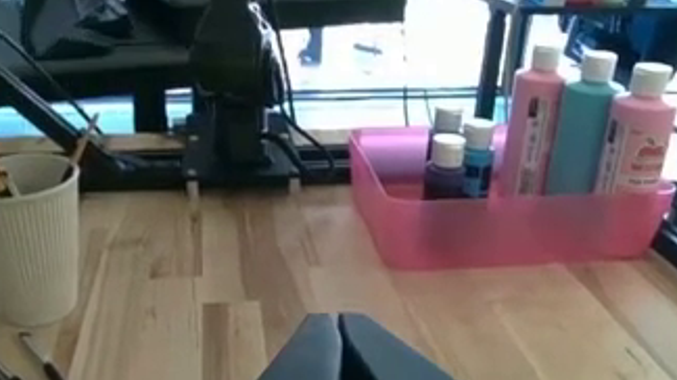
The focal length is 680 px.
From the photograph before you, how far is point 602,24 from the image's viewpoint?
9.397 feet

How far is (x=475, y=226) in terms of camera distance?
562 millimetres

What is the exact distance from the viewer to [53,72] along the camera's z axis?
0.895 m

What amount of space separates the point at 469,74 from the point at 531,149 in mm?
3132

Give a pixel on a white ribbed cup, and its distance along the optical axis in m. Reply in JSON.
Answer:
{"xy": [26, 232], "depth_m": 0.434}

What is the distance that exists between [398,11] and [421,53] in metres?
2.546

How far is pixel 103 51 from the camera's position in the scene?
95.0 cm

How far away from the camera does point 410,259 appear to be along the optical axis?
0.568 metres

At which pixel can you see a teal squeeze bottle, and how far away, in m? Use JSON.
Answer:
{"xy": [590, 117], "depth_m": 0.600}

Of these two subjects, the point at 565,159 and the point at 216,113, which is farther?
the point at 216,113

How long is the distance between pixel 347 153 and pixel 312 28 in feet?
1.300

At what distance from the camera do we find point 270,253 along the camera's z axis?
58.8 centimetres

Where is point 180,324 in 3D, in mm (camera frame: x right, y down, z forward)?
(-116, 99, 486)

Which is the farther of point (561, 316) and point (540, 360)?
point (561, 316)

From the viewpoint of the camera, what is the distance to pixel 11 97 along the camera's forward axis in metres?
0.640

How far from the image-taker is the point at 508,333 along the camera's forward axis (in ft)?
1.635

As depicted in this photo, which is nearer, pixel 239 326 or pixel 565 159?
pixel 239 326

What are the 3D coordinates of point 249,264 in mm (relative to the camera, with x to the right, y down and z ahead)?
(-76, 63, 571)

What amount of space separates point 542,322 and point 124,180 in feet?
1.404
